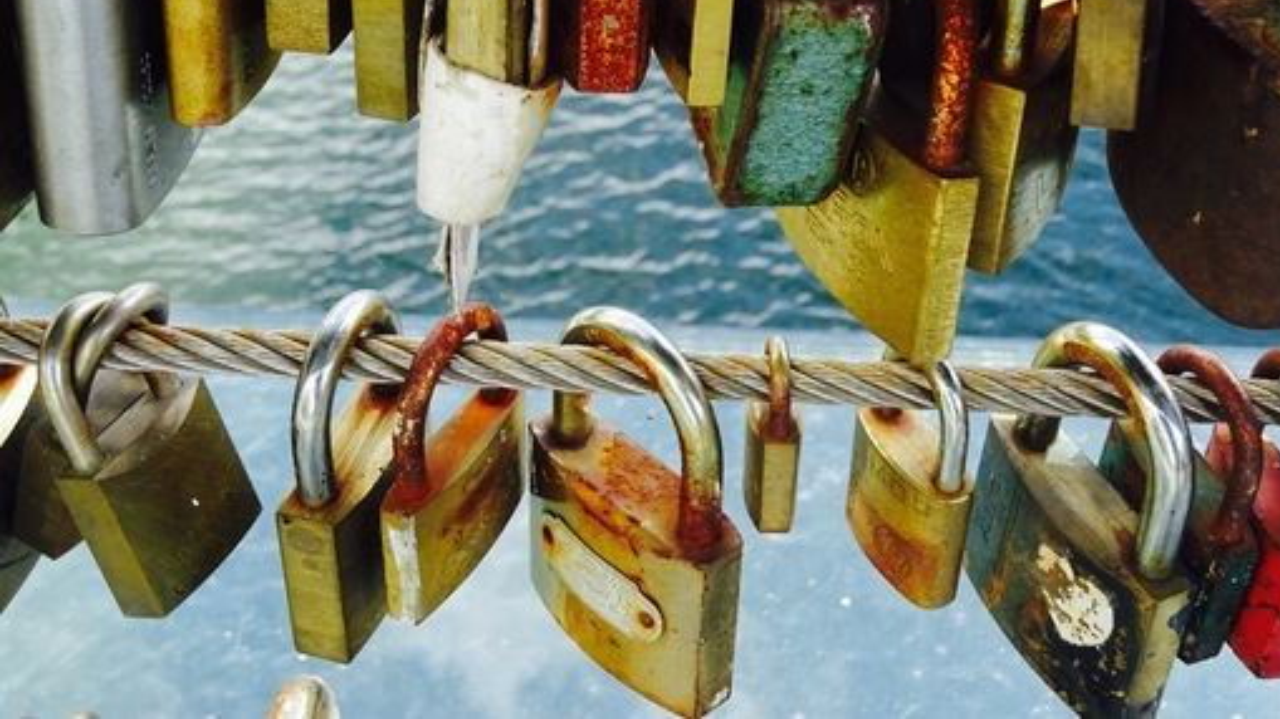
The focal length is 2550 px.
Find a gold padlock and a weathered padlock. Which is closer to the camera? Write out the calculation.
Gold padlock: at (338, 488), depth ≈ 44.8 cm
Weathered padlock: at (1258, 36), depth ≈ 37.1 cm
Depths: 37.1 < 44.8
Closer to the camera: weathered padlock
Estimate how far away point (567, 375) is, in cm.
42.7
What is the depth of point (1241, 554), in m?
0.442
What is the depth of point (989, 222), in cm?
40.1
